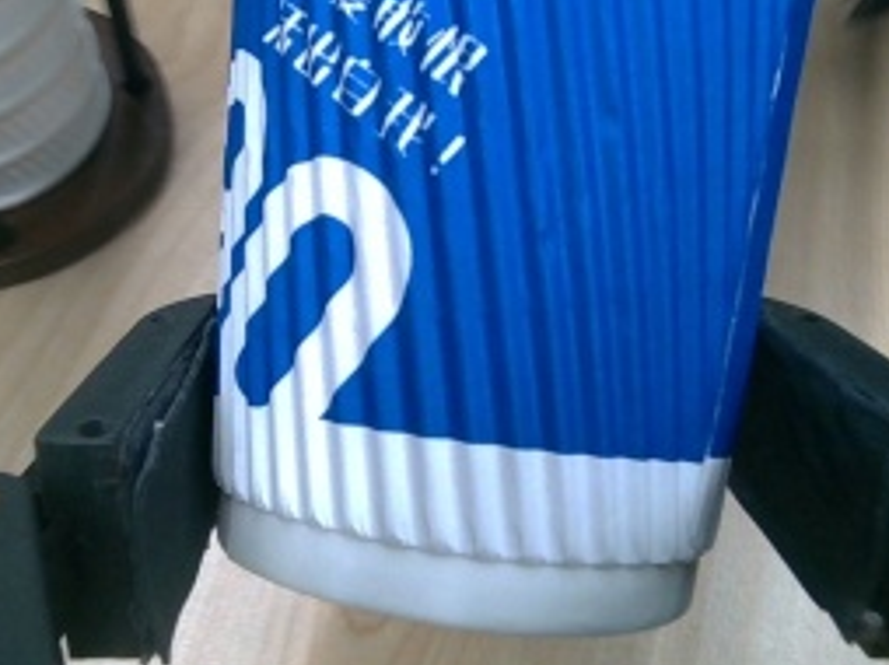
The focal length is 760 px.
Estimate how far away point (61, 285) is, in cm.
20.8
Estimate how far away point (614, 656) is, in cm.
17.2
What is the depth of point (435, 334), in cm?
6.7
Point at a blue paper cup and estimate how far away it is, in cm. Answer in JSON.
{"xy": [519, 47], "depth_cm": 6.4}
